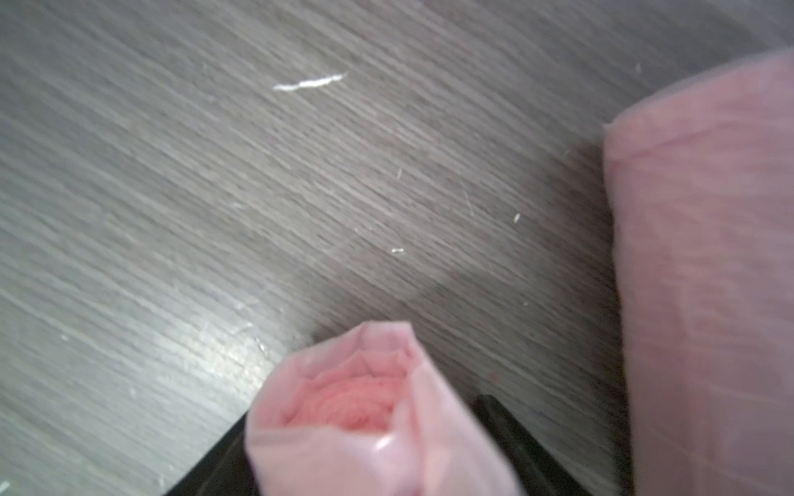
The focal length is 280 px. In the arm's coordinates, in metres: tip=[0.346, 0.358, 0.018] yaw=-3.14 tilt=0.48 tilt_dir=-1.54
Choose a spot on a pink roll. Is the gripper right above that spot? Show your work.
Pink roll: at (699, 150)
Going straight down, the gripper lands at: (383, 408)
Offset right in the picture ≈ 0.070 m
Offset up in the picture ≈ 0.072 m
Picture right, in the arm's axes = (cos(yaw), sin(yaw)) = (cos(-3.14), sin(-3.14)) = (-1.000, -0.002)
Picture up, in the arm's axes = (-sin(yaw), cos(yaw)) = (0.002, -1.000)
Move = offset right × picture right + offset up × picture up = 0.070 × (-1.000, -0.002) + 0.072 × (0.002, -1.000) = (-0.070, -0.072) m
Goal = tip + move = (0.346, 0.358) + (-0.070, -0.072) = (0.276, 0.286) m
Distance to move = √((-0.070)² + (-0.072)²) = 0.100 m
Lined up (within 0.02 m)? 0.100 ≥ 0.02, so no
